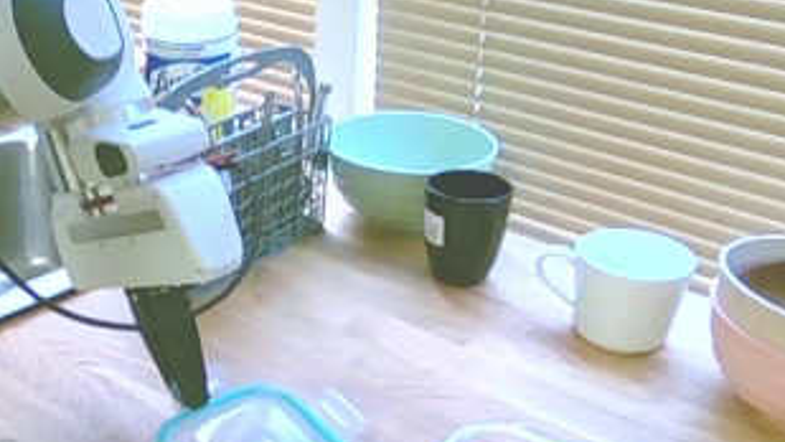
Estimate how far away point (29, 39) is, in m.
0.56
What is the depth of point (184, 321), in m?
0.73
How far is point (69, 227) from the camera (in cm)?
77.2
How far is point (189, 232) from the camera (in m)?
0.64
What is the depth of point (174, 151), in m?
0.64
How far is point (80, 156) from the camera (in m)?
0.67
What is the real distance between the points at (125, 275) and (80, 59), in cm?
18.8
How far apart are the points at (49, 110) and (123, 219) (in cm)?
12.0
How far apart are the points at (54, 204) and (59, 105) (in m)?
0.18
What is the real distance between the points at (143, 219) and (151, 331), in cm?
10.0
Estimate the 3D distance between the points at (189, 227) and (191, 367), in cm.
14.1
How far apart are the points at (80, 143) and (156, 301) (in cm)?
12.7
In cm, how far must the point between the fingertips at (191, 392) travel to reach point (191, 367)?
2.5
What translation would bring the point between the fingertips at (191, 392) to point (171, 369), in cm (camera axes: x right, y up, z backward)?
-1.4, 1.8, 1.0
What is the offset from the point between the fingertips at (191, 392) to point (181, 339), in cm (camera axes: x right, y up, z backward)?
-0.6, 4.1, 2.5
